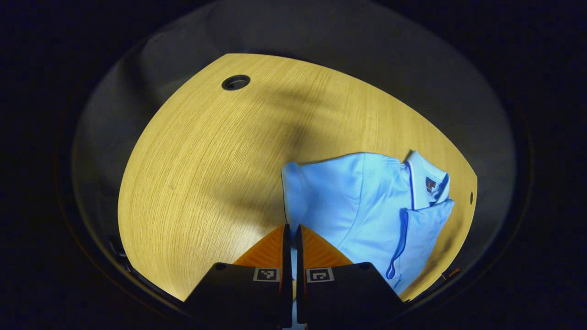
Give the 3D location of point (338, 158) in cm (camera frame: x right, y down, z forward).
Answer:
(5.8, -1.6, 18.7)

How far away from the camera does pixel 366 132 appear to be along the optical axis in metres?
0.220

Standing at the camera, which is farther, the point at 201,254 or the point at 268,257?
the point at 201,254

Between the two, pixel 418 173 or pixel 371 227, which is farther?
pixel 418 173

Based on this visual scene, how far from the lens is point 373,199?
18.0cm

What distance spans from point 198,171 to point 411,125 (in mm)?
425

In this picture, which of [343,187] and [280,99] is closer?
[343,187]

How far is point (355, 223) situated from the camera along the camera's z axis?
0.545 feet

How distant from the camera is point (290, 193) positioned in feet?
0.529

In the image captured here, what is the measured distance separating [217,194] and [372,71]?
381 millimetres

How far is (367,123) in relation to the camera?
0.226m

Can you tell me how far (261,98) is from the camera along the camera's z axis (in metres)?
0.222

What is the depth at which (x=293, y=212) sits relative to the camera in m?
0.152

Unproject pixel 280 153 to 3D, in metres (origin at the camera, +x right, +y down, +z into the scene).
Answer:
(-0.018, -0.023, 0.194)

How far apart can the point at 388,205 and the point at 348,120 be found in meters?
0.167

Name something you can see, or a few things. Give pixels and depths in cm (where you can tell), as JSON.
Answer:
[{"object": "table", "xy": [206, 160], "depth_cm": 18.1}, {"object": "folded sleeve", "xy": [419, 233]}, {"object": "shirt", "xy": [367, 206], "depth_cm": 17.6}]

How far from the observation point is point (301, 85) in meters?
0.239

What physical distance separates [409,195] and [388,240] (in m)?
0.092
